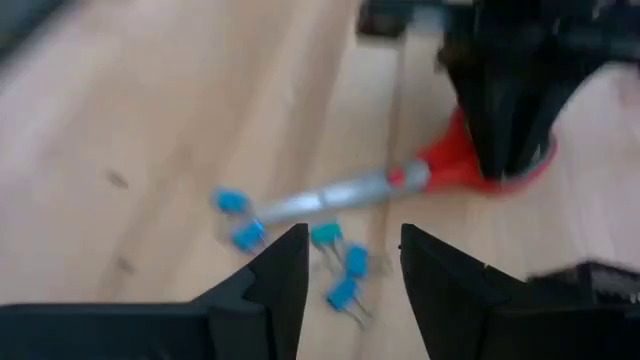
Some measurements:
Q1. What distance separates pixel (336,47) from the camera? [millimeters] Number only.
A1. 231

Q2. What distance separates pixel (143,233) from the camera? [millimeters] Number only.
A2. 149

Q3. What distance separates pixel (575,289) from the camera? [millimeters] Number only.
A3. 145

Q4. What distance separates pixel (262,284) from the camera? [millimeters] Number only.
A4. 65

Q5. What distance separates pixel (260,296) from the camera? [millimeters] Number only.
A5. 60

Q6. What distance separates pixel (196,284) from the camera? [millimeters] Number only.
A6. 142

